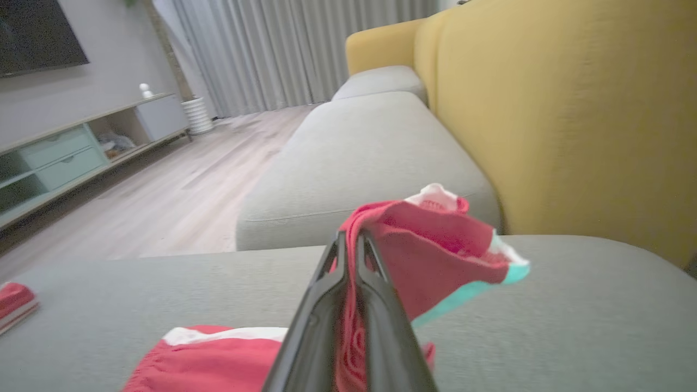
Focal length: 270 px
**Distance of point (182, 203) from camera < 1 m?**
No.

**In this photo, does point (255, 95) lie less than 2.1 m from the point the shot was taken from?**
No.

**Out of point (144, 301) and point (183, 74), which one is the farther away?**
Point (183, 74).

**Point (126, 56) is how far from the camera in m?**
2.41 m.

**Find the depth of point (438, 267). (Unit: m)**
0.12 m.

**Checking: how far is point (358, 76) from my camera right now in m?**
2.11 m.

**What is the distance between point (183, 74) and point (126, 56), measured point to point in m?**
0.53 m.

